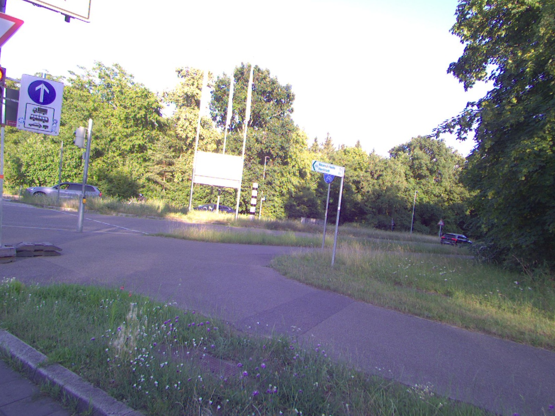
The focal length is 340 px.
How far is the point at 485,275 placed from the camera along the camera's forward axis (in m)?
9.68

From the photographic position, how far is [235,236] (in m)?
13.5

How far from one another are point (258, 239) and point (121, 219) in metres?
8.33

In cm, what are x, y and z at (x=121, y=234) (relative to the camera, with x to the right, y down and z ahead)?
(-560, 92, 1230)

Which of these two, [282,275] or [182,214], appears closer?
[282,275]

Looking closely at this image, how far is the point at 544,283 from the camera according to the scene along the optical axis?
8.22 metres

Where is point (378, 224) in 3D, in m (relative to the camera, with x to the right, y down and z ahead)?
(18.39, 2.88, 62.20)

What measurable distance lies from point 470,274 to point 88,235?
11297mm

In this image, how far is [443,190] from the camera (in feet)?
239

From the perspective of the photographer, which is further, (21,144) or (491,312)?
(21,144)

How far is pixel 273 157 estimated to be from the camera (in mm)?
50121

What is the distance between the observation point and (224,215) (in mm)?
25143

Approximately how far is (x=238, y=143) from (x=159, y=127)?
44.2ft

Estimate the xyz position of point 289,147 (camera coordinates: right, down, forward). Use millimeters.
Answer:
(1809, -8794, 52191)

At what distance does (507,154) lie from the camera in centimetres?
841

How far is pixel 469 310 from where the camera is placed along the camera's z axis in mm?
5903

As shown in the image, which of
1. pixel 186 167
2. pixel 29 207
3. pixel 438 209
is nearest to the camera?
pixel 29 207

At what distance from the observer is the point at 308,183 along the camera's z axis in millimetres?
61779

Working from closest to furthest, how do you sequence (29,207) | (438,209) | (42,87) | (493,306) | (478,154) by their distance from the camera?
1. (42,87)
2. (493,306)
3. (478,154)
4. (29,207)
5. (438,209)

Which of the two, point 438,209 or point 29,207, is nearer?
point 29,207

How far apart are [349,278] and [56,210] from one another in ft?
55.8

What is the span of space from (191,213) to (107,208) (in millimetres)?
5296

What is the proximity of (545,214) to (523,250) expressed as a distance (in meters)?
1.14
